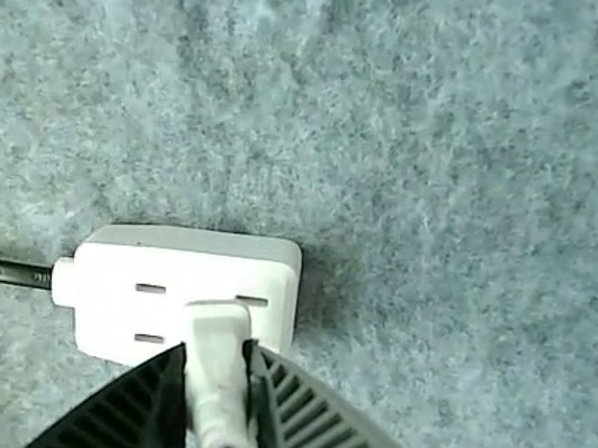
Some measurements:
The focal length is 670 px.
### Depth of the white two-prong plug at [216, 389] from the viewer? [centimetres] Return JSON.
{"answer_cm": 11.9}

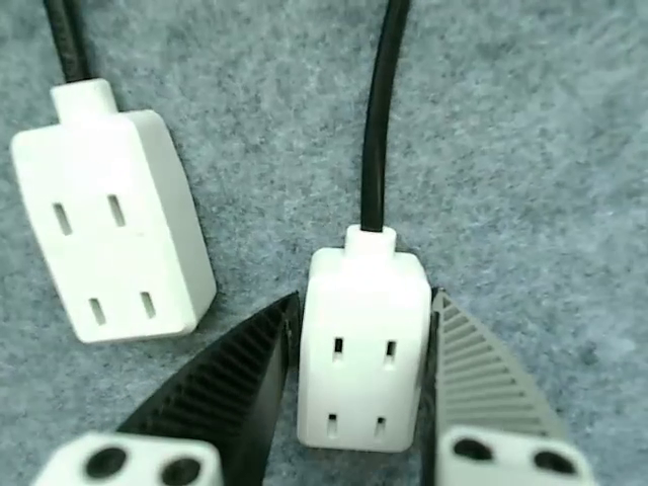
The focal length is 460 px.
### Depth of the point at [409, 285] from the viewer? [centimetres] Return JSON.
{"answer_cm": 10.0}

